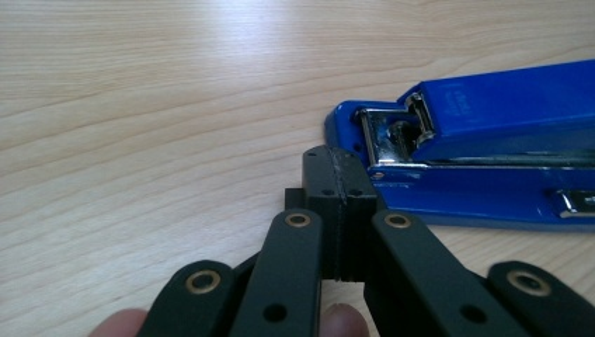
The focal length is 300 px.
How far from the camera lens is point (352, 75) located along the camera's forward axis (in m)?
0.147

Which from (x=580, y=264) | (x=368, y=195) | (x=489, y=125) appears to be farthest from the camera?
(x=580, y=264)

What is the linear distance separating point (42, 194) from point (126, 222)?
2.7 cm

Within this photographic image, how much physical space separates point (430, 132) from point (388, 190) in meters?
0.024

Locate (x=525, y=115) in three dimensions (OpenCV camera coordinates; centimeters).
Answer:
(7.0, -1.6, 9.2)

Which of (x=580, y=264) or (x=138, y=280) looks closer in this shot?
(x=138, y=280)

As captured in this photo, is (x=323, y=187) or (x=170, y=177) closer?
(x=323, y=187)

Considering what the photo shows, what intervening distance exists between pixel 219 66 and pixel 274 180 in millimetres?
60

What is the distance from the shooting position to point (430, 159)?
4.05 inches

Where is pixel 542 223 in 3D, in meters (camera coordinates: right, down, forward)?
(0.094, 0.021, 0.115)

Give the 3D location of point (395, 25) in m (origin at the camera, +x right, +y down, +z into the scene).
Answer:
(0.057, -0.082, 0.174)

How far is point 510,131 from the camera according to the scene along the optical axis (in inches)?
3.62

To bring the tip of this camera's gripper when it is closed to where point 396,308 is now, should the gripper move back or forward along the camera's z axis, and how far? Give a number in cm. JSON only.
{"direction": "back", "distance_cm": 5.3}

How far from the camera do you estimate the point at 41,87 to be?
0.366 feet

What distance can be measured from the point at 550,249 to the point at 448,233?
0.157 ft

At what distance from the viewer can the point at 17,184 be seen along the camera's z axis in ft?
0.307

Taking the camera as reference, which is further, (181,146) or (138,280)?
(181,146)

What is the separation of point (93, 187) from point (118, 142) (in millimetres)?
18

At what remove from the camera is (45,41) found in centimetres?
12.2

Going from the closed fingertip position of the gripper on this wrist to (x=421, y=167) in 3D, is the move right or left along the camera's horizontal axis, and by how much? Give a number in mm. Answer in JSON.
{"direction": "right", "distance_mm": 32}

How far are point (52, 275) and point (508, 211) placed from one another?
0.499ft

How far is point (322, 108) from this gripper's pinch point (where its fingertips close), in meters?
0.038

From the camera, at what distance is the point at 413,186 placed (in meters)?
0.107

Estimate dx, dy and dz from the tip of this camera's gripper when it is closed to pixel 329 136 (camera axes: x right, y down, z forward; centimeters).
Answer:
(0.2, -1.9, 0.6)

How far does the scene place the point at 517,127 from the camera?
0.091 metres

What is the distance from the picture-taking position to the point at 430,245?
0.058 m

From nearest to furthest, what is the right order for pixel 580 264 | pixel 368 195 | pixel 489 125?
pixel 368 195 < pixel 489 125 < pixel 580 264
